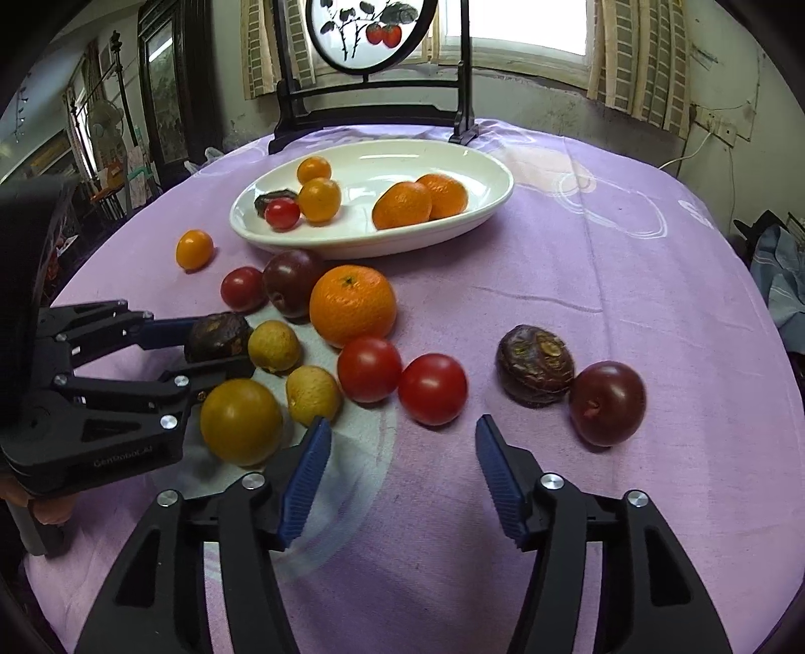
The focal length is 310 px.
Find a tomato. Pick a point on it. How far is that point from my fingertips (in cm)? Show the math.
Where the fingertips would meet: at (406, 428), depth ≈ 12.9 cm
Tomato: at (431, 391), depth ≈ 12.3 cm
Forward = object depth - fingertip depth = 12.3 - 12.9 = -0.6 cm
Right of the fingertips ≈ 1.0 cm
Down from the fingertips ≈ -1.7 cm
Distance = sqrt(forward^2 + right^2 + down^2) = sqrt((-0.6)^2 + 1.0^2 + (-1.7)^2) = 2.1 cm
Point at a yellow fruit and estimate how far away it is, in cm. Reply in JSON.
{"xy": [311, 389], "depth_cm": 12.8}
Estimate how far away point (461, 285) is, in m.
0.194
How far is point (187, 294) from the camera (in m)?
0.210
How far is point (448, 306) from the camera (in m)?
0.183
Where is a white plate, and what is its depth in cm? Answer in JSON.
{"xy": [367, 166], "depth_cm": 32.0}
